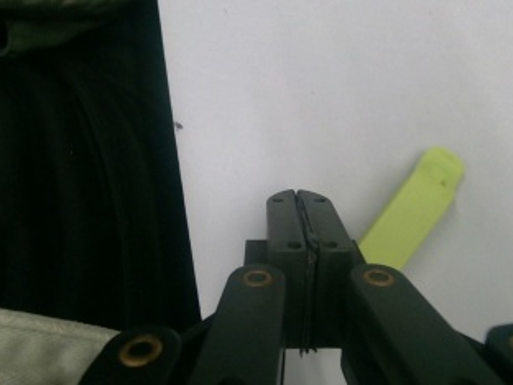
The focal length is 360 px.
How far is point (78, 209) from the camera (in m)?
0.15
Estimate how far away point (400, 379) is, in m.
0.05
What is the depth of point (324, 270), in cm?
7.6
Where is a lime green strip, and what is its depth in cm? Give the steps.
Position in the image: (413, 211)
Opposite edges: (394, 195), (435, 225)
Apparent size = √((435 − 394)² + (225 − 195)²) = 51 px
Real size ≈ 1.4 cm
Depth = focal length × real size / apparent size = 360 × 1.4 / 51 = 9.9 cm
